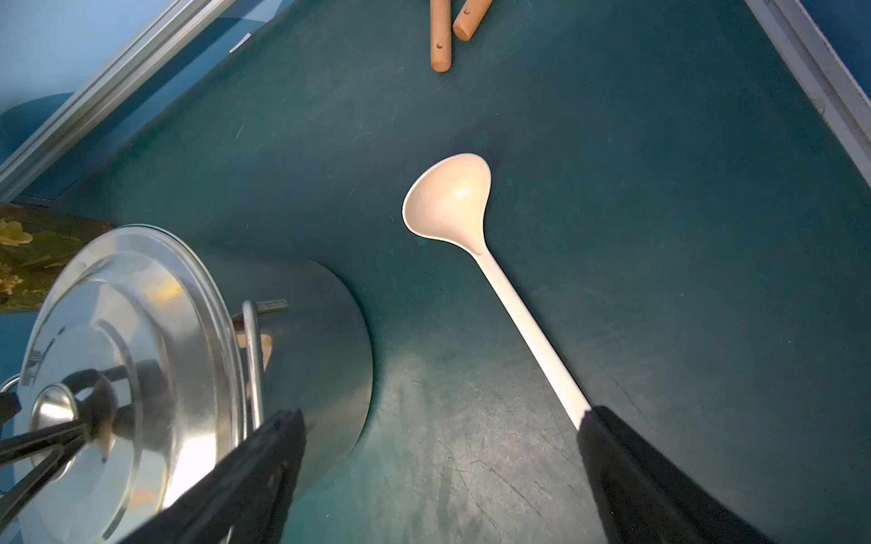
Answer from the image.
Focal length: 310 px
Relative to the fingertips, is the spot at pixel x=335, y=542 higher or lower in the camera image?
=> The spot at pixel x=335, y=542 is lower in the camera image.
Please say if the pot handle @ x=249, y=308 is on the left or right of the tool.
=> Left.
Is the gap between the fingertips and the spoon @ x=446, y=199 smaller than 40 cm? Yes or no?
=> Yes
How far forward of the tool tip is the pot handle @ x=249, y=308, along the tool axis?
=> Something like 0.109 m.
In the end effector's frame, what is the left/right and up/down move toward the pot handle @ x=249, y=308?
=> The gripper should go 0.132 m left and 0.032 m down.
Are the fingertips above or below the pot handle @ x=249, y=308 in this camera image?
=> In the camera image, the fingertips are below the pot handle @ x=249, y=308.
